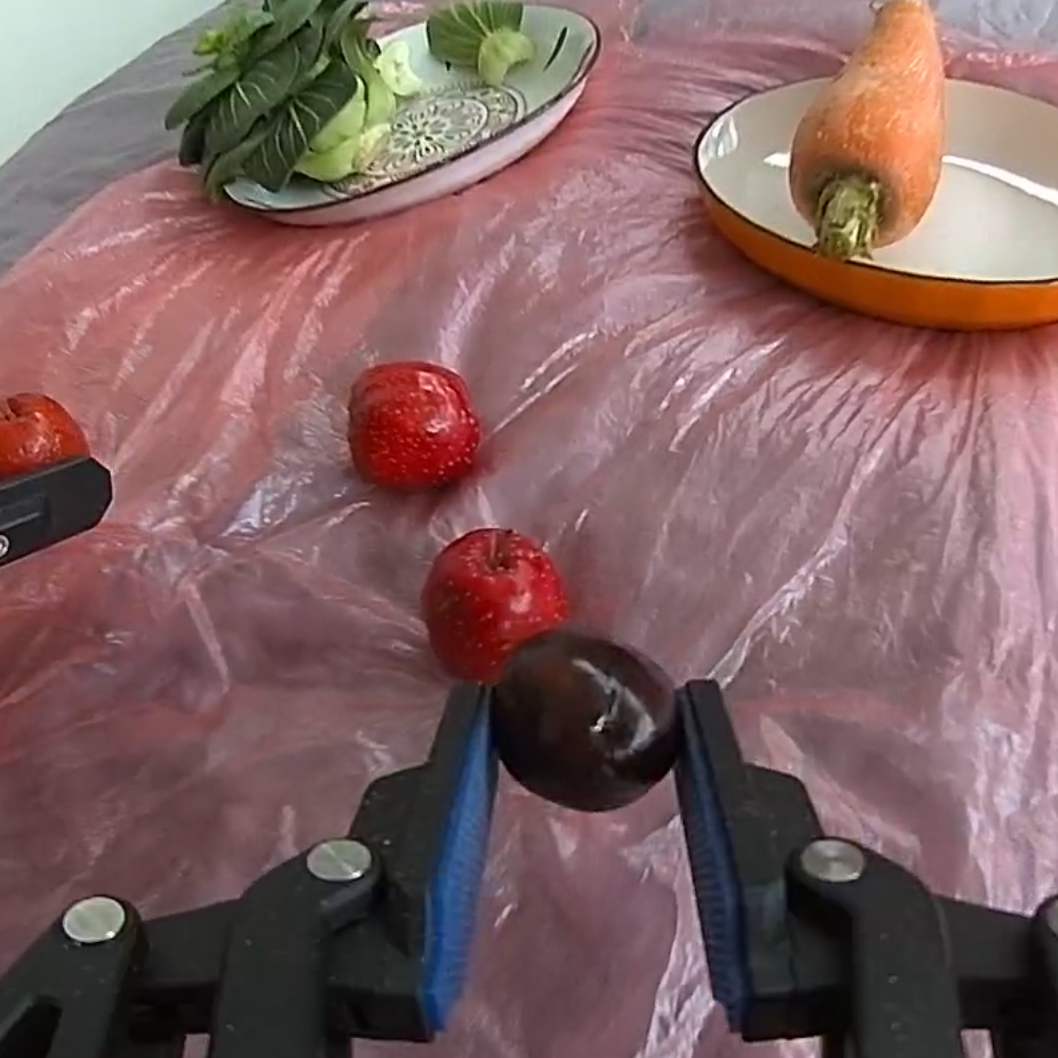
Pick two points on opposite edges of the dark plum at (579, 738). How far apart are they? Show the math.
Real size ~ 2.3 cm
Opposite edges: (554, 802), (617, 643)
Size in pixels = sqrt((617 - 554)**2 + (802 - 643)**2) = 171 px
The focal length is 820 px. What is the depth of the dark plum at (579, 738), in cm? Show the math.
Depth = focal length * real size / size in pixels = 820 * 2.3 / 171 = 11.0 cm
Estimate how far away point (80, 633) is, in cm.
19.4
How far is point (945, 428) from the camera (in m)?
0.194
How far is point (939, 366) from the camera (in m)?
0.211
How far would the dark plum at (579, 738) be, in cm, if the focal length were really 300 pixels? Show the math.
Depth = focal length * real size / size in pixels = 300 * 2.3 / 171 = 4.0 cm
